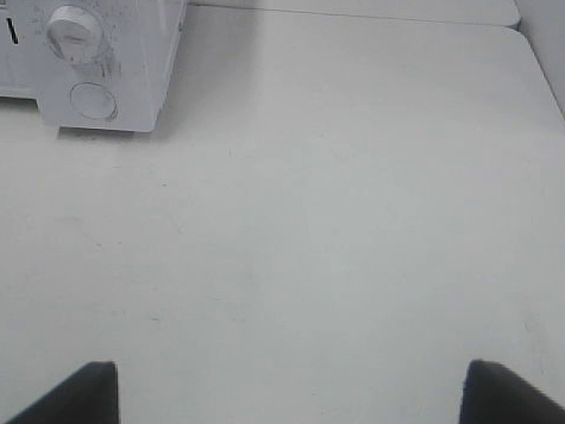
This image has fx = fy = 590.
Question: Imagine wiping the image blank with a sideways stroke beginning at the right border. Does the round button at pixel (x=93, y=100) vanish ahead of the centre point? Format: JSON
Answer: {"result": "no"}

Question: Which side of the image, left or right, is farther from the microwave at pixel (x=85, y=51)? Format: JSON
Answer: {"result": "right"}

